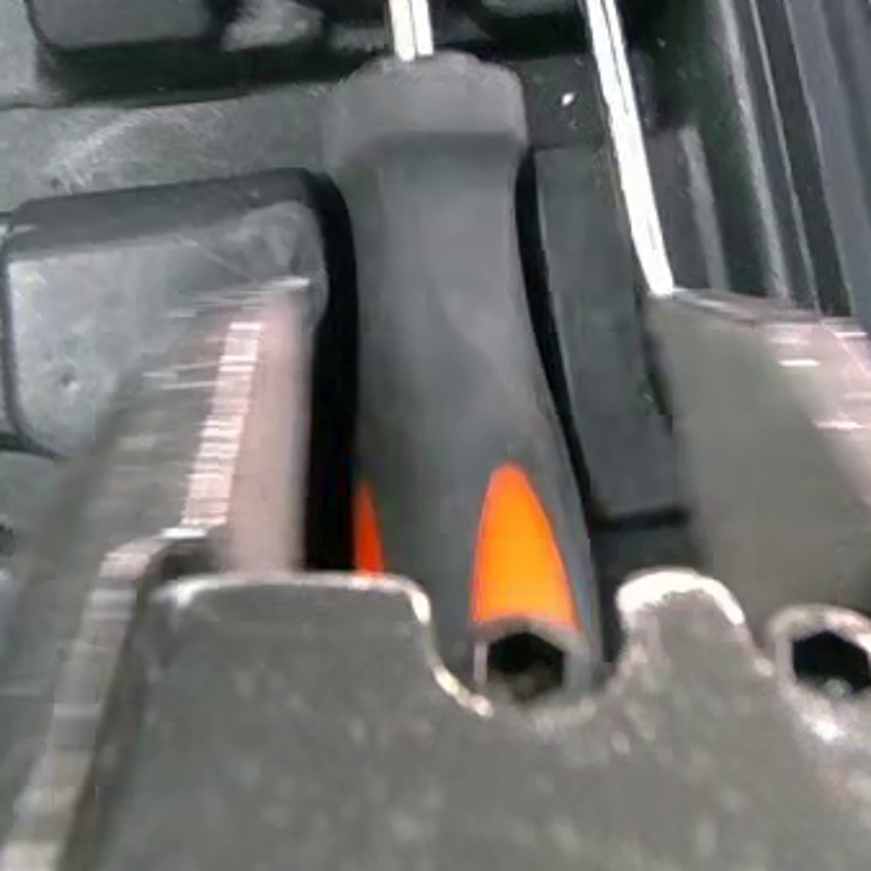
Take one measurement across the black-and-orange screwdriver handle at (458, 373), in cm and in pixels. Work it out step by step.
Physical size ≈ 1.6 cm
Edge pixels: (359, 388), (540, 362)
Size in pixels = √((540 − 359)² + (388 − 362)²) = 183 px
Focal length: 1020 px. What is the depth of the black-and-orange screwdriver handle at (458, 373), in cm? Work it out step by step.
Depth = focal length × physical size ÷ size in pixels = 1020 × 1.6 ÷ 183 = 8.9 cm
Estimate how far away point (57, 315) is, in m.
0.110
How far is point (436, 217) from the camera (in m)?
0.094
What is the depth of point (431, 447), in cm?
8.4
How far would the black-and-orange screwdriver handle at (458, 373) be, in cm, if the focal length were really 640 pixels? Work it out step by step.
Depth = focal length × physical size ÷ size in pixels = 640 × 1.6 ÷ 183 = 5.6 cm
